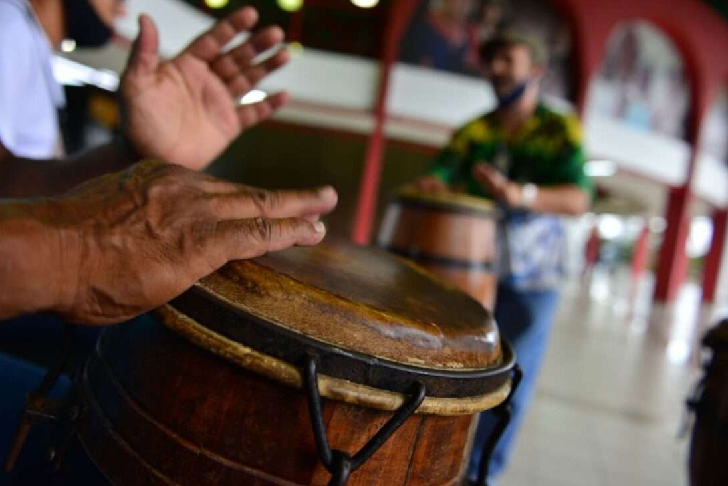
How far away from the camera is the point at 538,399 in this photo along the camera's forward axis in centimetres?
335

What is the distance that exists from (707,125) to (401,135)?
798cm

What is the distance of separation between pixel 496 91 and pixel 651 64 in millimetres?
11424

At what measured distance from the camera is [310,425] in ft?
1.76

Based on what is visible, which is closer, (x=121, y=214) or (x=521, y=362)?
(x=121, y=214)

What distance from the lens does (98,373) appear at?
2.06 ft

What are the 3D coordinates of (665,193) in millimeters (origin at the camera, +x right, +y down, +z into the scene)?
(8498, -1407, 14339)

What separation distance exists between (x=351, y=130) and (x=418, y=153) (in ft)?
8.50

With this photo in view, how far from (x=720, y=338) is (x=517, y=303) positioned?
751 millimetres

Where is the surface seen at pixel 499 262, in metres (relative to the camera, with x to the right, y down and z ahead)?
(0.52, 0.07, 1.94)

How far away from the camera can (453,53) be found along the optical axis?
364 inches

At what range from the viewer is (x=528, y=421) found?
2.94 meters

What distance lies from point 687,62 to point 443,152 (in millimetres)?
12618

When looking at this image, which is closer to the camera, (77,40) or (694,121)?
(77,40)

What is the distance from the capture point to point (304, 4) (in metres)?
10.8

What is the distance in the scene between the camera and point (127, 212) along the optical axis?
1.75 feet

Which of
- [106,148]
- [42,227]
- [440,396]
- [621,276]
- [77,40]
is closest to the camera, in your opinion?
[42,227]

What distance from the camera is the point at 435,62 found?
9.18m

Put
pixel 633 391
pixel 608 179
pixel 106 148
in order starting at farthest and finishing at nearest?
pixel 608 179
pixel 633 391
pixel 106 148

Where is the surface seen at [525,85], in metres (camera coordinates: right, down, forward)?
(0.66, -0.64, 2.06)

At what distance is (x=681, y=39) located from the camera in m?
11.3

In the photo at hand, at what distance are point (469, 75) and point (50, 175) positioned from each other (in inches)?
355

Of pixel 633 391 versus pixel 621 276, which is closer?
pixel 633 391
